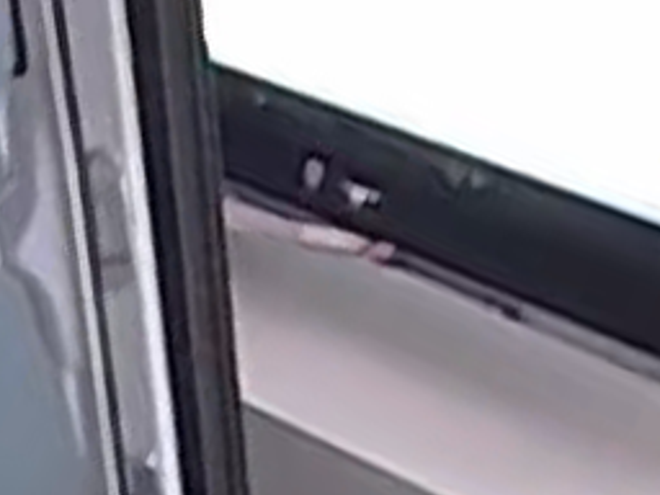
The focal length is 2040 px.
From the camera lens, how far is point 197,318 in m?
0.89

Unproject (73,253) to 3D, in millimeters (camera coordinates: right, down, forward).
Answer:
(-106, 3, 841)

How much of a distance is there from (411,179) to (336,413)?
190mm

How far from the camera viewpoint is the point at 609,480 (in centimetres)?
106.9

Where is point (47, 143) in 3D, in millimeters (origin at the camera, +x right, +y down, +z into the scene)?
(-114, -42, 821)

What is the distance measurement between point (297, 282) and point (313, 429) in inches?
4.99

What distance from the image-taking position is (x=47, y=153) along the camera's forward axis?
2.710 ft

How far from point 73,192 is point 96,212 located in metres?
0.01

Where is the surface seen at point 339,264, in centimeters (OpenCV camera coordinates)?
(0.5, 1.0, 121.3)

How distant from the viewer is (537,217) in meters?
1.18

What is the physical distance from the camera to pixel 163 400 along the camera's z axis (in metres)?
0.90

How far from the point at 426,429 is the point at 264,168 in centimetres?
28.3

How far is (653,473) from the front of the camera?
1055mm

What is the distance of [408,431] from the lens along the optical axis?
1.12 m

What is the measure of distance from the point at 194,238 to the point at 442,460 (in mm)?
278

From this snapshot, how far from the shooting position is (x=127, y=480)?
0.91m

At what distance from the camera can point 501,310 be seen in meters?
1.16
